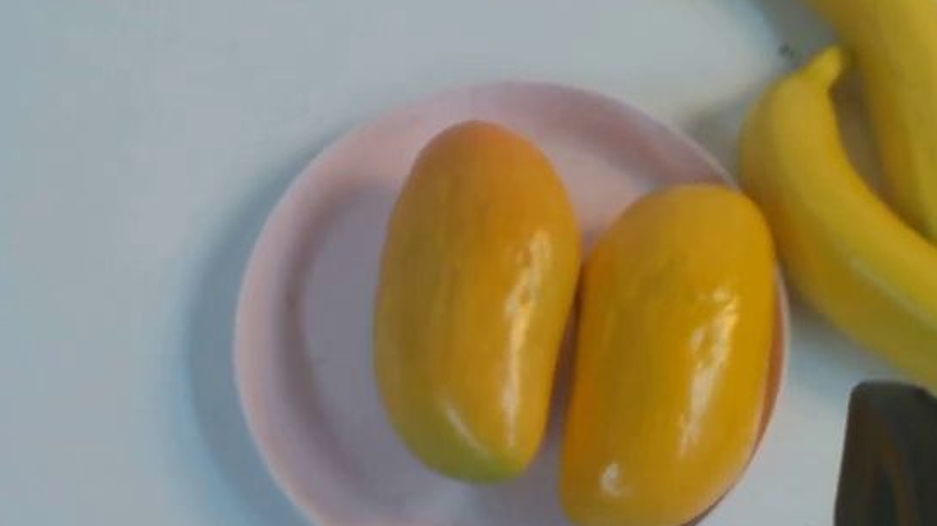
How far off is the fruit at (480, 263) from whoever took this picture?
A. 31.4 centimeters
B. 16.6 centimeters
A. 31.4 centimeters
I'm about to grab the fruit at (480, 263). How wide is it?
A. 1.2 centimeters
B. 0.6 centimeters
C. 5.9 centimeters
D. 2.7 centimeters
C. 5.9 centimeters
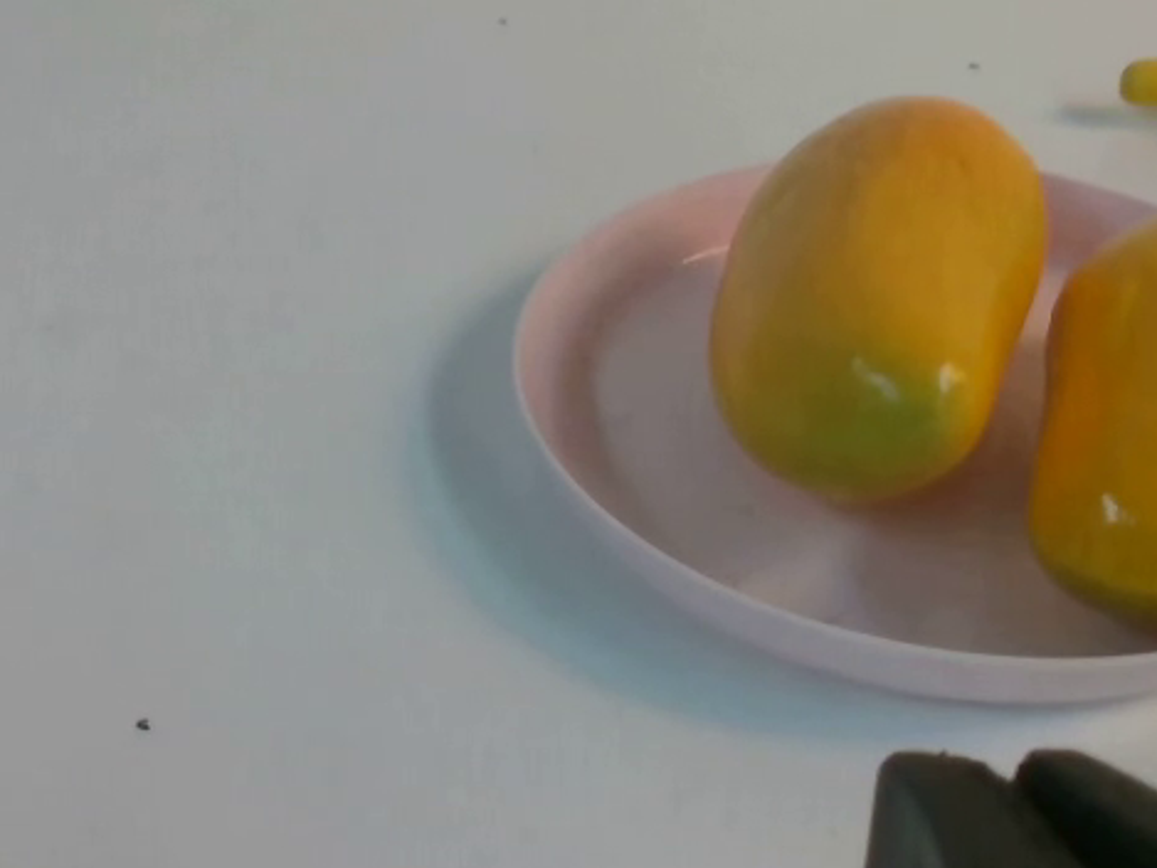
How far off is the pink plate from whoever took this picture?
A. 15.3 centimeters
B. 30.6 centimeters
B. 30.6 centimeters
